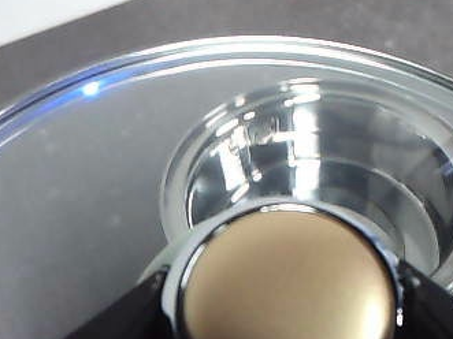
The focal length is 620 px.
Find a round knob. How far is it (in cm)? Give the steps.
Position in the image: (289, 308)
Opposite edges: (182, 307), (394, 316)
Apparent size = sqrt((394 - 182)^2 + (316 - 307)^2) = 212 px
Actual size ≈ 3.6 cm
Distance = focal length * actual size / apparent size = 620 * 3.6 / 212 = 10.5 cm
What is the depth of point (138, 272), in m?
0.183
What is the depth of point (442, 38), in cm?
76.5
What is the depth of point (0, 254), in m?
0.175
